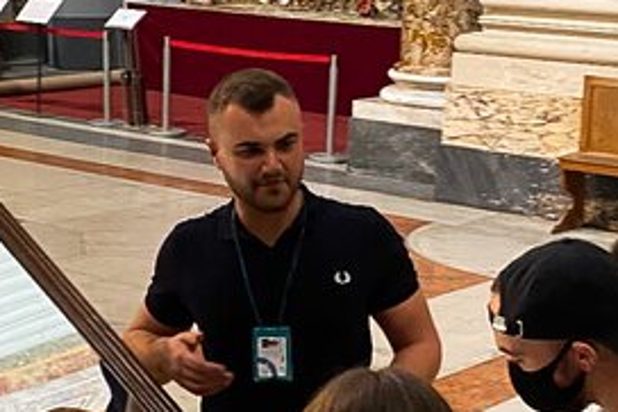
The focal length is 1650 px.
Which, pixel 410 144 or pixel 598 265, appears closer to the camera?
pixel 598 265

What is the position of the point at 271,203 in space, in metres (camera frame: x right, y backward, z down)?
(-0.08, -3.35, 0.00)

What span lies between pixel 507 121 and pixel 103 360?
8.10 metres

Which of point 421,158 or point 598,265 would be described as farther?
point 421,158

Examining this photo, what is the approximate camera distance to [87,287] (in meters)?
8.17

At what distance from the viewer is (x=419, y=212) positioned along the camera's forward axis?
10.4 m

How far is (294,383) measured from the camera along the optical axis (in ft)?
11.2

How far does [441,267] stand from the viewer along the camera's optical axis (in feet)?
29.3

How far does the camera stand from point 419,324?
3584 mm

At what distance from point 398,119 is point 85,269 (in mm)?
3629

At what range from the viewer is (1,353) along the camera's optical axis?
264cm

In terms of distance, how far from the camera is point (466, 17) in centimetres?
1156

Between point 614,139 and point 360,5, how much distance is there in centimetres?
532

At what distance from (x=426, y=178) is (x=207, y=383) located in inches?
330

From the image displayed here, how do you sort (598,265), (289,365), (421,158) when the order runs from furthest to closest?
(421,158)
(289,365)
(598,265)

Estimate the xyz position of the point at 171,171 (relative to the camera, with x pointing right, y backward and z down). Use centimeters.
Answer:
(-98, -1176, -24)

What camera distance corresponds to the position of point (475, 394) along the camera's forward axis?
6.70 meters

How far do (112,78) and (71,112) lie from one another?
225 centimetres

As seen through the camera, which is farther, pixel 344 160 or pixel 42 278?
pixel 344 160

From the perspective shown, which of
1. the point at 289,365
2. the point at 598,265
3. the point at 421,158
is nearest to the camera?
the point at 598,265

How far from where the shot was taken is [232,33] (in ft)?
50.0

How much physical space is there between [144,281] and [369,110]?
12.3 ft

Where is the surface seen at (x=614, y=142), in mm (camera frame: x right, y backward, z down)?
(1811, -9908, -374)
